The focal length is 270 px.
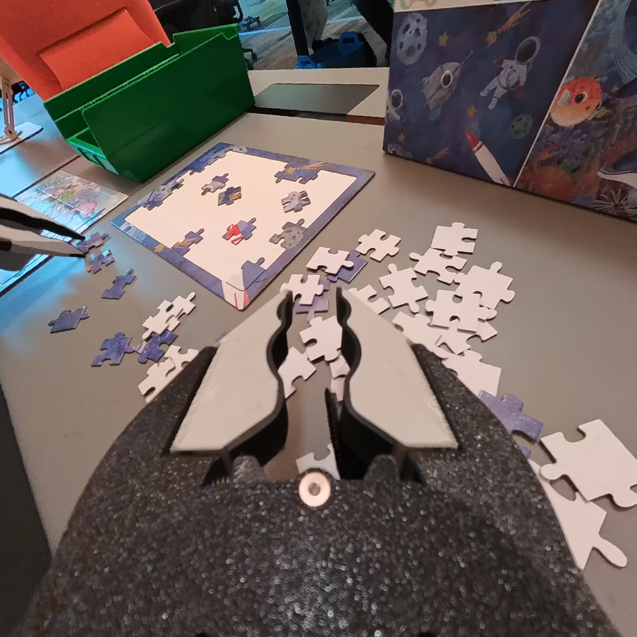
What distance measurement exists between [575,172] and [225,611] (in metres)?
0.304

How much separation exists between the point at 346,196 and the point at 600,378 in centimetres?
24.9

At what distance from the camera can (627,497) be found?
119 millimetres

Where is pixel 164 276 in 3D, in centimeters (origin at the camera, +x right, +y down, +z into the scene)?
(-16.5, -4.5, 28.6)

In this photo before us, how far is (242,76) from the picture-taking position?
1.509 ft

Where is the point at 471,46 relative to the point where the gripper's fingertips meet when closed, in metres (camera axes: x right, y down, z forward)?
(0.120, -0.197, 0.056)

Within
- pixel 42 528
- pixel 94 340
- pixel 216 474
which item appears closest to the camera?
pixel 216 474

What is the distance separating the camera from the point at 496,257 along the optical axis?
0.668 ft

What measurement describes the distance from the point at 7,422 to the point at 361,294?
0.309 m

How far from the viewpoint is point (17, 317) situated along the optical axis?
0.305m

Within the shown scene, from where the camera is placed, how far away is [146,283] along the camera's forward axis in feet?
0.936

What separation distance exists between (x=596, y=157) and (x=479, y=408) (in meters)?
0.238

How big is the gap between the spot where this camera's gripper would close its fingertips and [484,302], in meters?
0.120

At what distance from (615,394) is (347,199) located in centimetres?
25.2

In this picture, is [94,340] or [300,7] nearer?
[94,340]

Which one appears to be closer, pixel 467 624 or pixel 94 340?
pixel 467 624

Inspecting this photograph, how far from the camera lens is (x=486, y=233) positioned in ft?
0.715

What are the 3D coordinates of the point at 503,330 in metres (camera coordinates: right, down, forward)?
(0.120, 0.008, 0.173)

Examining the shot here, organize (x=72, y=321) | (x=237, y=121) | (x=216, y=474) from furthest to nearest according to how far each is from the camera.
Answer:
(x=237, y=121)
(x=72, y=321)
(x=216, y=474)

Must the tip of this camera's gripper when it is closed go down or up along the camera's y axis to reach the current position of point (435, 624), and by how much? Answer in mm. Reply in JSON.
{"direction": "down", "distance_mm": 58}

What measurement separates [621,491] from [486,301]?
11.3 cm

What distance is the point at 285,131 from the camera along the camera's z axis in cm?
41.1

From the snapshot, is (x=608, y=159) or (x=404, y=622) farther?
(x=608, y=159)

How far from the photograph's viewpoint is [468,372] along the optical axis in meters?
0.163

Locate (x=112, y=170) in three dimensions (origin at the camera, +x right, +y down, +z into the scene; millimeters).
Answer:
(-306, -220, 397)

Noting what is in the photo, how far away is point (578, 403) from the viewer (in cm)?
14.2

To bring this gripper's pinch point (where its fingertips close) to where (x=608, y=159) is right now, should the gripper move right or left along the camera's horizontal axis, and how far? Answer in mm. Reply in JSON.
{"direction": "right", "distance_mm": 202}
